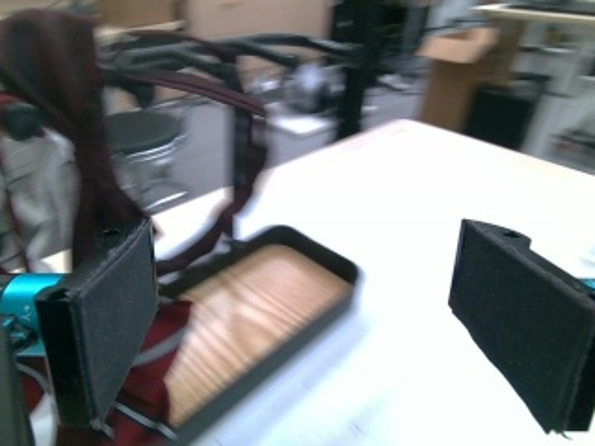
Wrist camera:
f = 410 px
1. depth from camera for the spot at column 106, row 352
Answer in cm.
The spot at column 106, row 352 sits about 7.1 centimetres away.
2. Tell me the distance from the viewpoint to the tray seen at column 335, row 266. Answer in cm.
33.7 centimetres, roughly.
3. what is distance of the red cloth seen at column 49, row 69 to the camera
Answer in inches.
5.6 inches or so.
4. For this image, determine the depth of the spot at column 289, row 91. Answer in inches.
Looks like 95.9 inches.
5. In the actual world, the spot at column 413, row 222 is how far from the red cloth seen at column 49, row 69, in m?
Around 0.370 metres.
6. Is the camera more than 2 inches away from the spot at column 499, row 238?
yes
